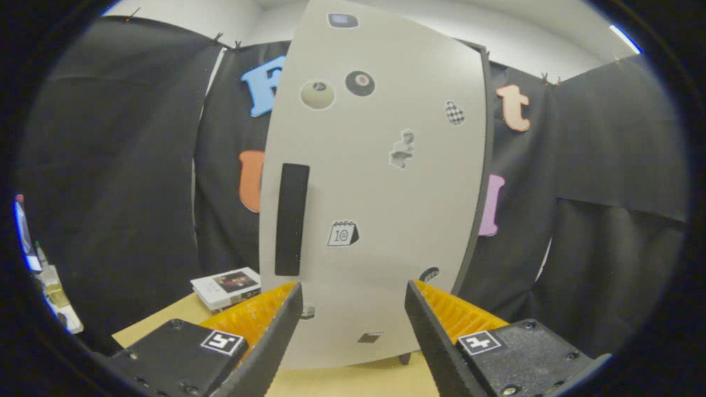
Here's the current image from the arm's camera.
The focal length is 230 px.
Of pixel (165, 194) and pixel (400, 150), the lower depth value goes to pixel (400, 150).
The distance from the camera to pixel (246, 235) is 37 inches.
Checking pixel (349, 219) against pixel (206, 105), the one with less depth is pixel (349, 219).
In terms of distance to the camera, between pixel (161, 136) and pixel (202, 338) the larger belongs to pixel (161, 136).
The vector from pixel (202, 338) to pixel (206, 105) has a length of 51 inches.
